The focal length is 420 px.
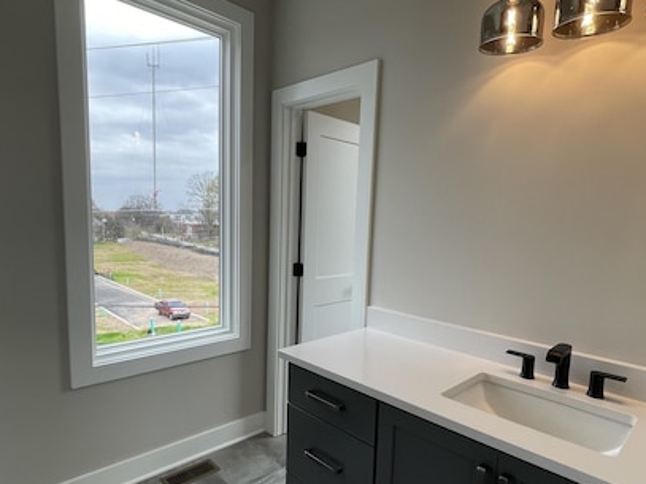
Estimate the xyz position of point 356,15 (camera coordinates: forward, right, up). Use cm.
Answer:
(211, 17, 108)

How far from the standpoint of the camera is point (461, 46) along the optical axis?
5.61 ft

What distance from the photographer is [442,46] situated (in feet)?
5.80

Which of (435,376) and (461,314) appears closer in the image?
(435,376)

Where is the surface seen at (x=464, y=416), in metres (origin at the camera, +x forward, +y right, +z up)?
(1.12, 0.39, -0.48)

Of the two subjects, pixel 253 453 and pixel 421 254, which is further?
pixel 253 453

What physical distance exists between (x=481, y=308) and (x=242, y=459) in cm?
166

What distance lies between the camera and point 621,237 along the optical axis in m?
1.31

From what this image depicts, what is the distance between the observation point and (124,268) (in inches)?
85.2

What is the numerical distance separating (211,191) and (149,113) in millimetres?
504

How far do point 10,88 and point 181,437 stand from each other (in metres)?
1.86

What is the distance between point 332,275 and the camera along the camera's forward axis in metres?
2.82

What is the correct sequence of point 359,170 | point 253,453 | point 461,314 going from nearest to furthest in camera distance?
point 461,314
point 359,170
point 253,453

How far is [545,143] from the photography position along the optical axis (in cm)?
148

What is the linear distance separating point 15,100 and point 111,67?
47 cm

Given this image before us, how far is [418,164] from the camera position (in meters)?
1.85

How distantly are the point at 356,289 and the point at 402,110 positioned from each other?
34.0 inches

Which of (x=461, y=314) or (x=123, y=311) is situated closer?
(x=461, y=314)

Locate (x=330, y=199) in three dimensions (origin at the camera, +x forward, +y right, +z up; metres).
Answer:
(2.76, 0.06, 0.27)

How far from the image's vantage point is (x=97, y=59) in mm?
2032

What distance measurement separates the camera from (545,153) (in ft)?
4.84

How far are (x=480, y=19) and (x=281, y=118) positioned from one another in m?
1.20

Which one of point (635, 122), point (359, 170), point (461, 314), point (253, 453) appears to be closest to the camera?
point (635, 122)
